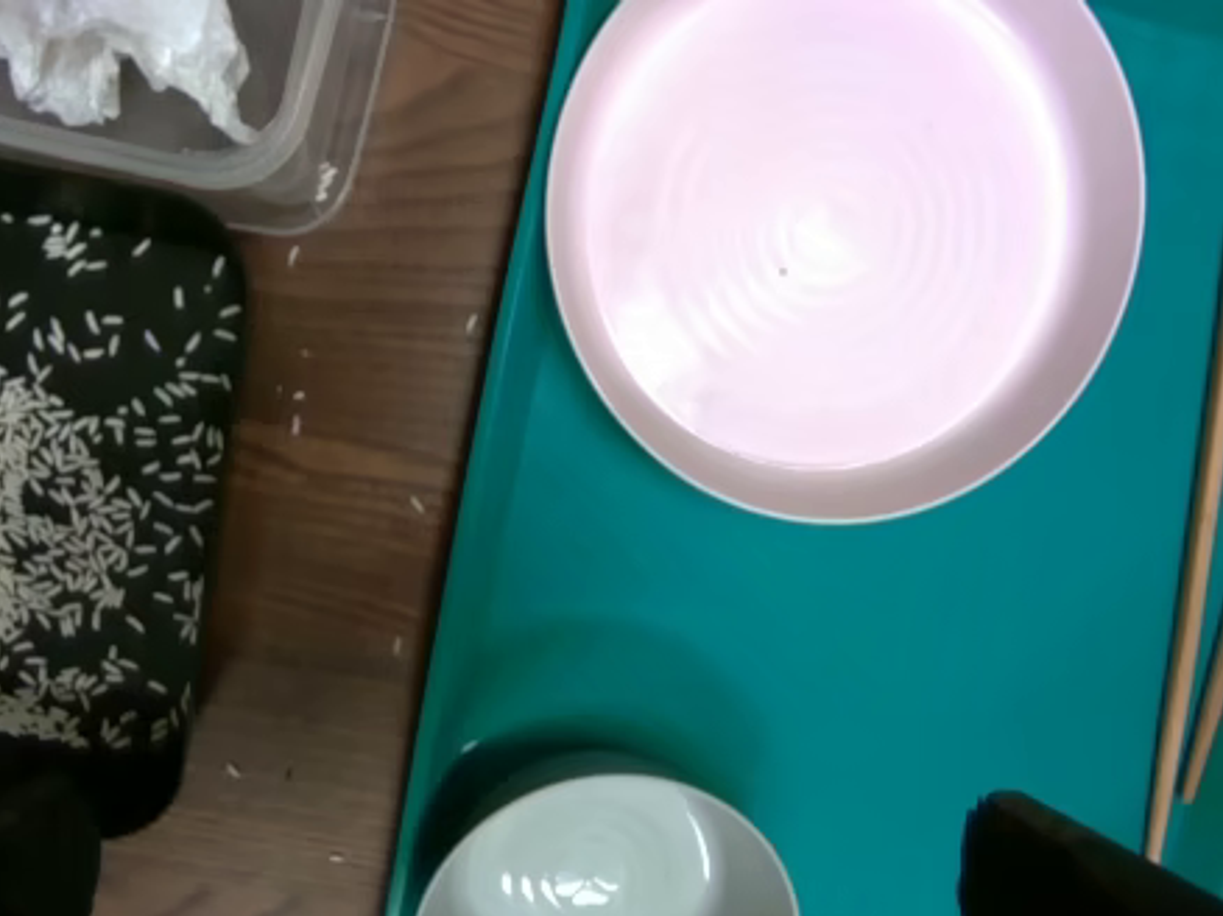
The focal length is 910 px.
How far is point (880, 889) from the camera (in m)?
0.332
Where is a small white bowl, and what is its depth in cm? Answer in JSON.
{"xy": [607, 897], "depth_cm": 32.1}
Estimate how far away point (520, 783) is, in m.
0.294
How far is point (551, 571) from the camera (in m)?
0.303
